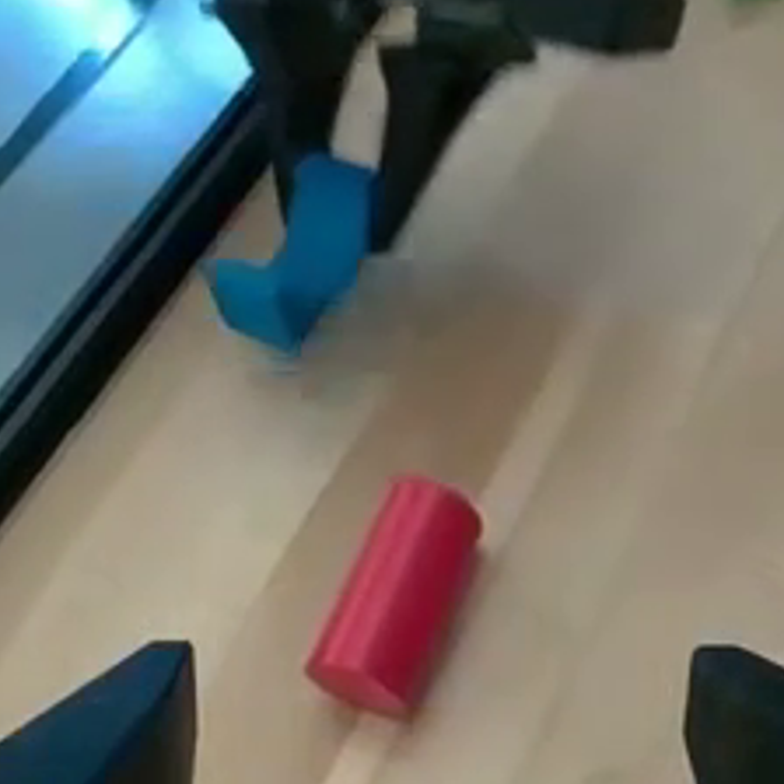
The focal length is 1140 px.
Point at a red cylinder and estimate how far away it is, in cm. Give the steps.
Position in the image: (376, 652)
Endpoints: (354, 706), (442, 489)
Apparent size = √((442 - 354)² + (706 - 489)²) = 234 px
True size ≈ 6.3 cm
Depth = focal length × true size / apparent size = 1140 × 6.3 / 234 = 30.7 cm
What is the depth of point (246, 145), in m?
0.436
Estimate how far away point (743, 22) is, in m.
0.427
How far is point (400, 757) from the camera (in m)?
0.298
